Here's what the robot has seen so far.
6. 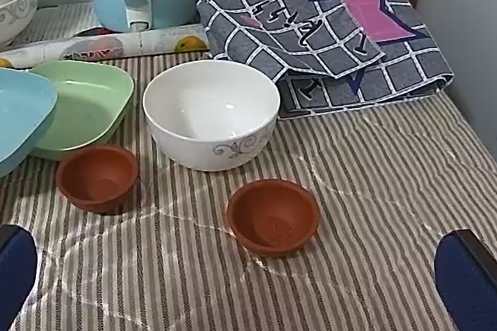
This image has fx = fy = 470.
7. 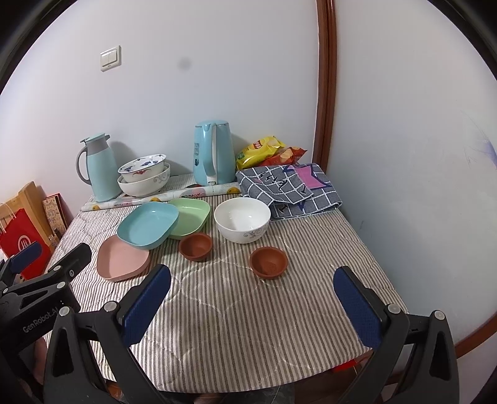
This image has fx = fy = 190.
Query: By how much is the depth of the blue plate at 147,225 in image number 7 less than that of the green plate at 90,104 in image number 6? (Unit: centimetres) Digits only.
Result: 9.6
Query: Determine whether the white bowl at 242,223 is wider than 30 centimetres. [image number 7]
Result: no
